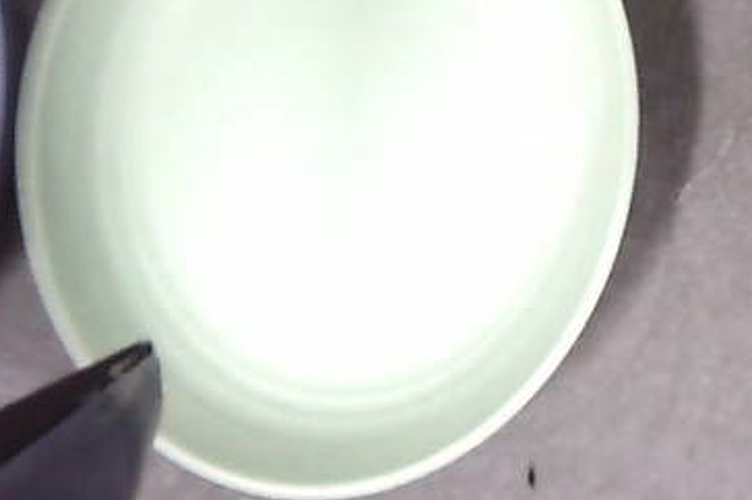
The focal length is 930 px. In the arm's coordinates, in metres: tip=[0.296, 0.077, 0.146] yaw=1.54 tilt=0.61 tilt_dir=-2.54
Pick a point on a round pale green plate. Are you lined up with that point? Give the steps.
Round pale green plate: pixel (331, 131)
Going straight down, the gripper lands at: (686, 355)
Gap right in the picture: about -0.107 m
Gap up in the picture: about 0.064 m
Picture right, in the arm's axes = (cos(yaw), sin(yaw)) = (cos(1.54), sin(1.54)) = (0.031, 1.000)
Picture up, in the arm's axes = (-sin(yaw), cos(yaw)) = (-1.000, 0.031)
Move = gap right * picture right + gap up * picture up = -0.107 * (0.031, 1.000) + 0.064 * (-1.000, 0.031) = (-0.067, -0.105) m
New position = tip + move = (0.296, 0.077) + (-0.067, -0.105) = (0.229, -0.028) m
Distance to move = sqrt((-0.067)^2 + (-0.105)^2) = 0.125 m
Lined up (within 0.02 m)? 0.125 >= 0.02, so no
